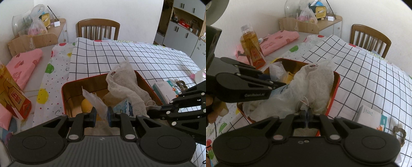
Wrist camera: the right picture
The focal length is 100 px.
The estimated depth of the spot at pixel (333,33) from the camera is 746 millimetres.
Looking through the camera, the amber-filled bottle @ (251,47) is about 269 millimetres away.
The camera is separated from the white gauze cloth @ (309,88) by 178 millimetres.
